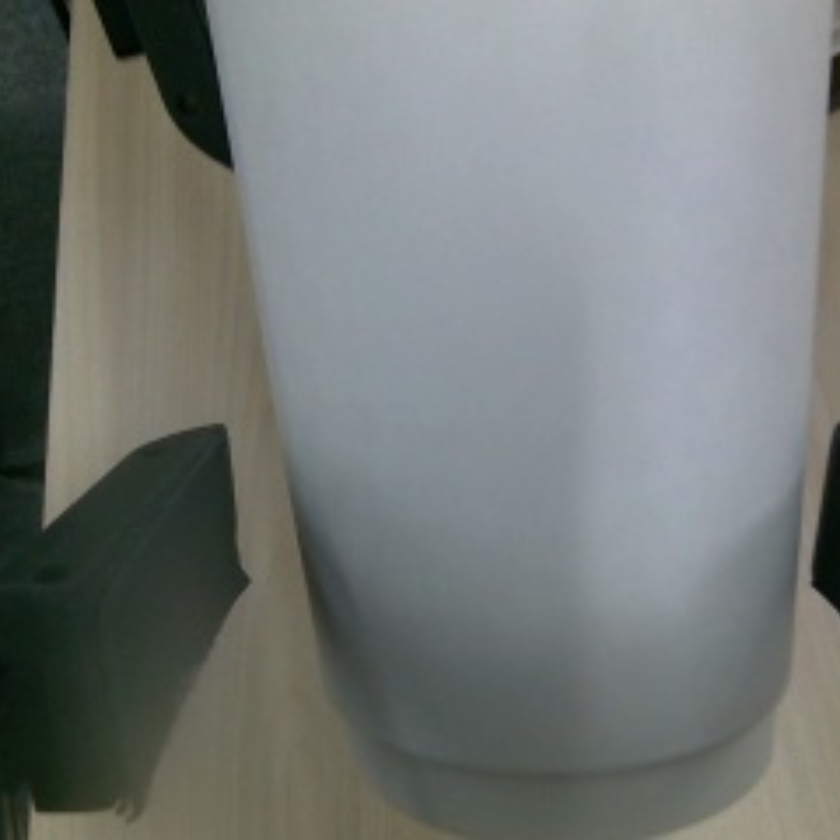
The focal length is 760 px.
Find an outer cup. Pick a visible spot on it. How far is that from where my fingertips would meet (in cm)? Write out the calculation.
Where the fingertips would meet: at (517, 463), depth ~ 11.2 cm
Outer cup: at (526, 166), depth ~ 6.1 cm
Forward = object depth - fingertip depth = 6.1 - 11.2 = -5.1 cm
Right of the fingertips ~ -0.3 cm
Down from the fingertips ~ -2.7 cm
Straight-line distance = sqrt(forward**2 + right**2 + down**2) = sqrt((-5.1)**2 + (-0.3)**2 + (-2.7)**2) = 5.8 cm
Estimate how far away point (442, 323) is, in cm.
6.6
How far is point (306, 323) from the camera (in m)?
0.07
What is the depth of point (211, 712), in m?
0.20
